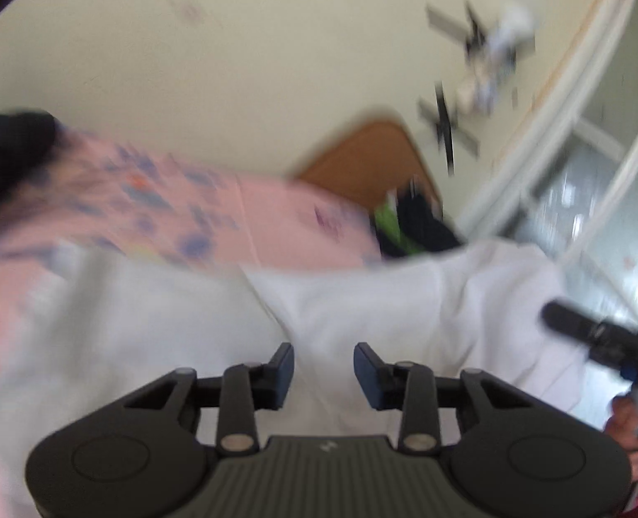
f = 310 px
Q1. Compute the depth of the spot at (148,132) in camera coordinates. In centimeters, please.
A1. 35.9 cm

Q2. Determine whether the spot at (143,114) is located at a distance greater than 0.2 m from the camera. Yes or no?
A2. yes

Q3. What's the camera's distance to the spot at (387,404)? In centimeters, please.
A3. 9.5 cm

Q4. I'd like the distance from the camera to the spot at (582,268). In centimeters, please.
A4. 48.6 cm

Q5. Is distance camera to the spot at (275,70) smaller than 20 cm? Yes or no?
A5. no

